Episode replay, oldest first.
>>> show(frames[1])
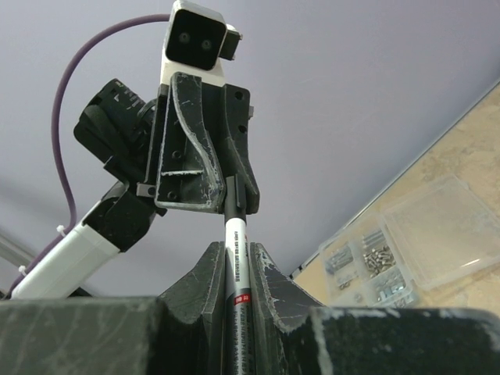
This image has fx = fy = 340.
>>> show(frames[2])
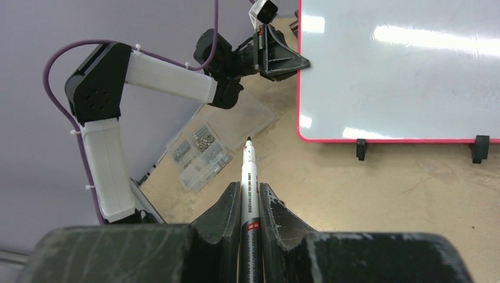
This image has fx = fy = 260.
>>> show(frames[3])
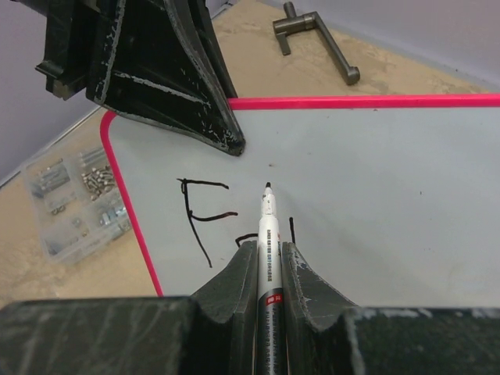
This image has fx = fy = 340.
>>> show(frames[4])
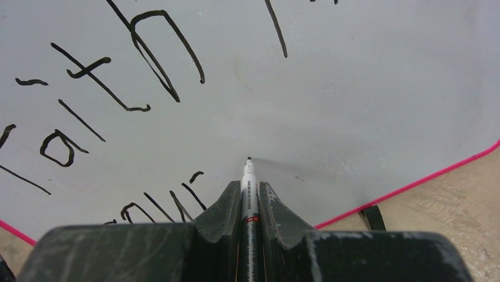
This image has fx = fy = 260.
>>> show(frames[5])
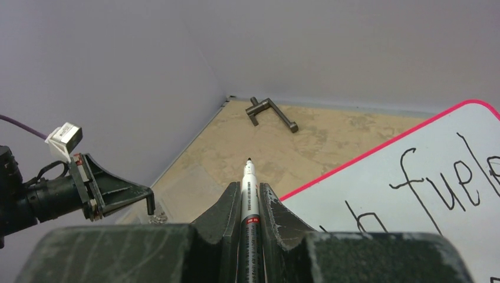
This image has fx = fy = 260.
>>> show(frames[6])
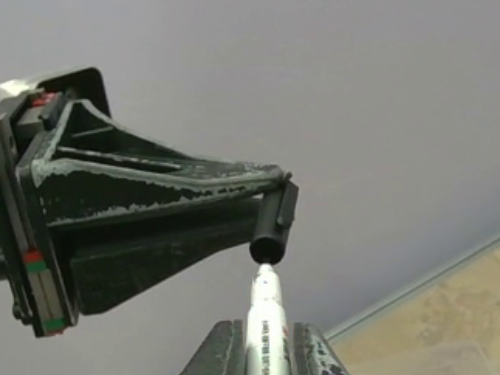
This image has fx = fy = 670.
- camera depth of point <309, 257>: 28.1 inches.
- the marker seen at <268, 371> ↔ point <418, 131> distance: 24.6 inches.
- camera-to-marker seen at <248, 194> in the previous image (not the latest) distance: 5.0 inches.
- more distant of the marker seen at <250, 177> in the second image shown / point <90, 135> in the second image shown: Point <90, 135> in the second image shown.
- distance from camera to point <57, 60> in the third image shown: 6.4 inches.
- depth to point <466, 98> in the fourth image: 7.8 inches.
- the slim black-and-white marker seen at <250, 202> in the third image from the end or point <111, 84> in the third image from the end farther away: Point <111, 84> in the third image from the end.
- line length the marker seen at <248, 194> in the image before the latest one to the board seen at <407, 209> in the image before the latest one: 10.7 inches.
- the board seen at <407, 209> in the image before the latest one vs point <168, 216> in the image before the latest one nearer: The board seen at <407, 209> in the image before the latest one.
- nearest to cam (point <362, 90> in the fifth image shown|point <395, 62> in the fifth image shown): Point <395, 62> in the fifth image shown.
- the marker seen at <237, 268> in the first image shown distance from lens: 4.8 inches.
